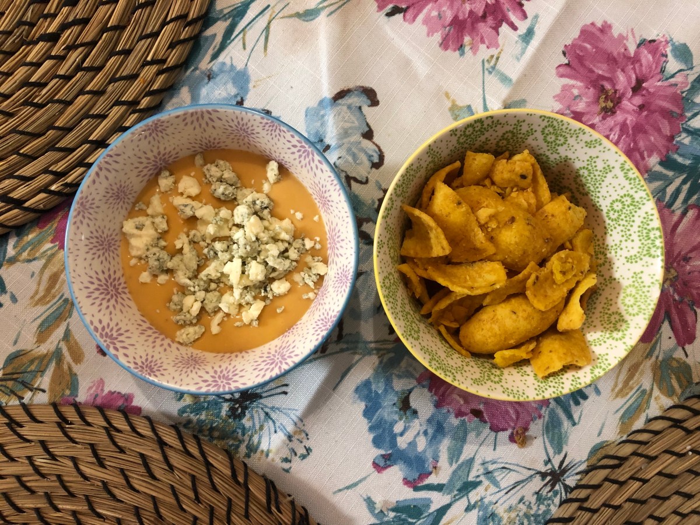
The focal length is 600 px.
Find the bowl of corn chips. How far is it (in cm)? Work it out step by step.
Position in the image: (518, 254)
Endpoints: (449, 126), (590, 382)
Size in pixels = √((590 − 449)² + (382 − 126)²) = 292 px
Actual size ≈ 11.7 cm
Depth = focal length × actual size ÷ size in pixels = 600 × 11.7 ÷ 292 = 24.0 cm
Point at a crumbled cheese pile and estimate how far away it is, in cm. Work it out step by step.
Position in the image: (224, 249)
Endpoints: (125, 220), (318, 279)
Size in pixels = √((318 − 125)² + (279 − 220)²) = 202 px
Actual size ≈ 9.0 cm
Depth = focal length × actual size ÷ size in pixels = 600 × 9.0 ÷ 202 = 26.7 cm
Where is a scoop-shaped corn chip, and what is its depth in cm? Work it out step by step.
Position in the image: (505, 325)
Endpoints: (459, 339), (563, 307)
Size in pixels = √((563 − 459)² + (339 − 307)²) = 109 px
Actual size ≈ 4.4 cm
Depth = focal length × actual size ÷ size in pixels = 600 × 4.4 ÷ 109 = 24.2 cm
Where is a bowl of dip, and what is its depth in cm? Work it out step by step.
Position in the image: (210, 249)
Endpoints: (77, 310), (342, 186)
Size in pixels = √((342 − 77)² + (310 − 186)²) = 293 px
Actual size ≈ 13.0 cm
Depth = focal length × actual size ÷ size in pixels = 600 × 13.0 ÷ 293 = 26.6 cm
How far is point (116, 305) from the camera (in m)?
0.263
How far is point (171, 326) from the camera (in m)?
0.270
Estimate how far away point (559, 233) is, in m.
0.239
